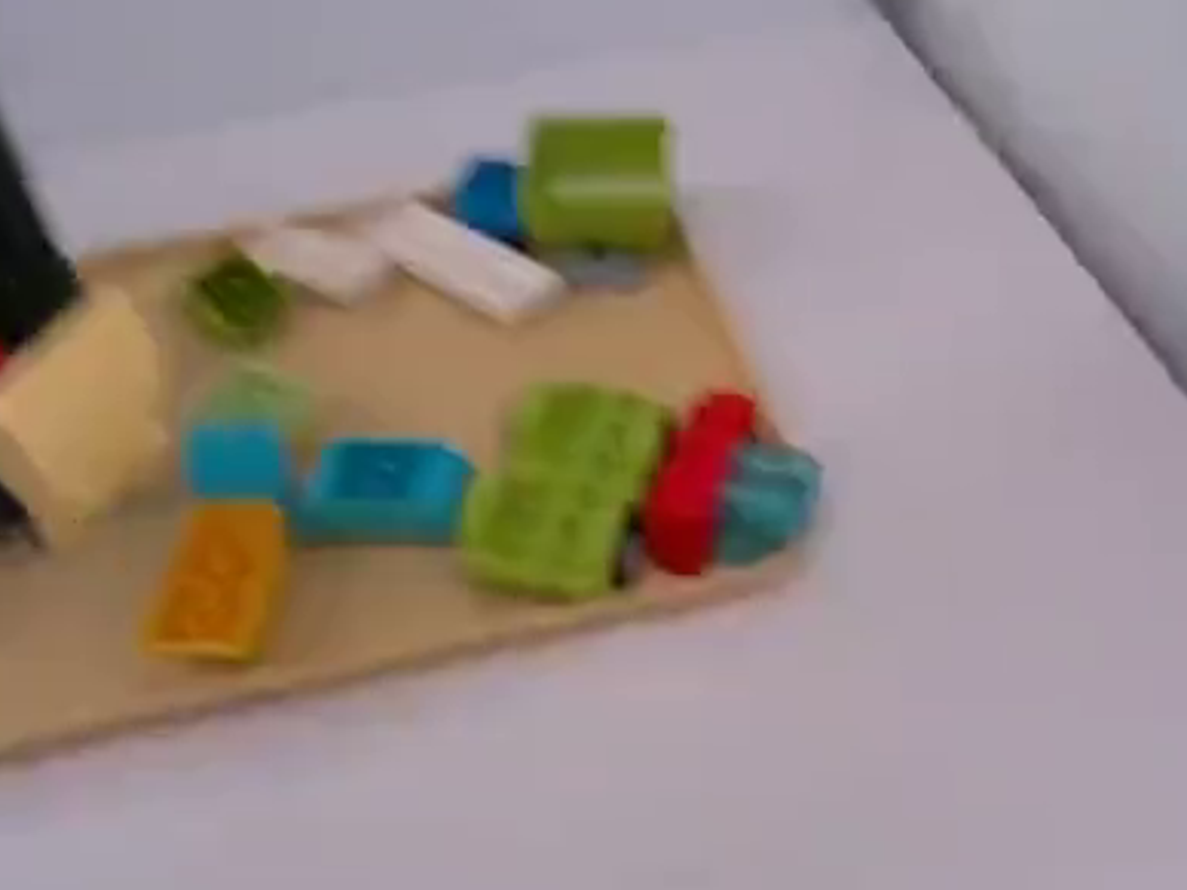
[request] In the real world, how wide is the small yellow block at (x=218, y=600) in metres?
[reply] 0.037 m
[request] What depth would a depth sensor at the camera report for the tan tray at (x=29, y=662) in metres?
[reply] 0.408 m
